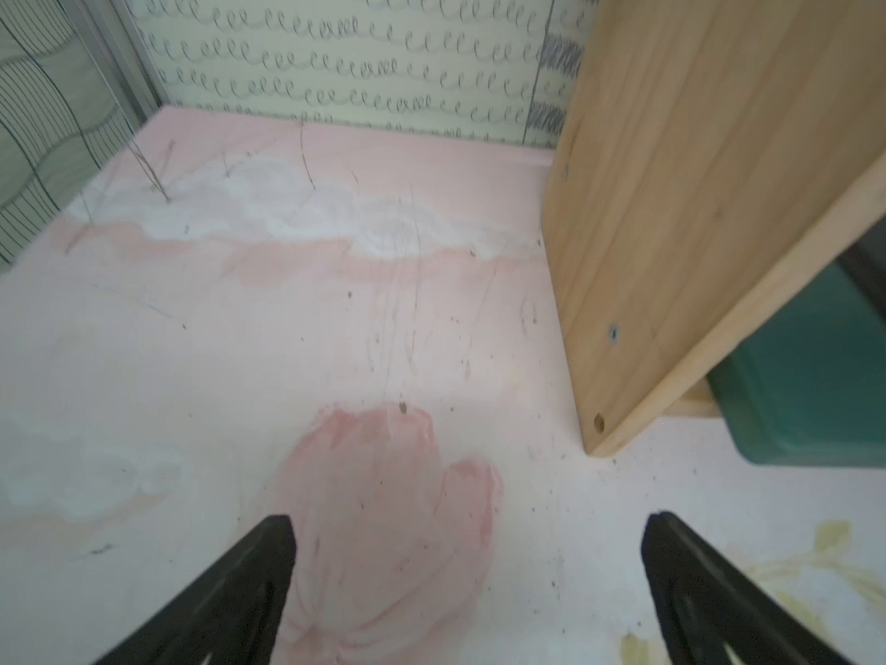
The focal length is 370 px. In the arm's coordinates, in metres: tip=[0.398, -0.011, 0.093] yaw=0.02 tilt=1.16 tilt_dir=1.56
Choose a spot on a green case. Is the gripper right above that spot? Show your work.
Green case: at (824, 391)
Where the gripper would land: (454, 583)
Offset right in the picture ≈ 0.127 m
Offset up in the picture ≈ 0.045 m
Picture right, in the arm's axes = (cos(yaw), sin(yaw)) = (cos(0.02), sin(0.02)) = (1.000, 0.020)
Picture up, in the arm's axes = (-sin(yaw), cos(yaw)) = (-0.020, 1.000)
Move = offset right × picture right + offset up × picture up = 0.127 × (1.000, 0.020) + 0.045 × (-0.020, 1.000) = (0.126, 0.048) m
New position = tip + move = (0.398, -0.011) + (0.126, 0.048) = (0.524, 0.037) m
Distance to move = √(0.126² + 0.048²) = 0.135 m
Lined up (within 0.02 m)? 0.135 ≥ 0.02, so no
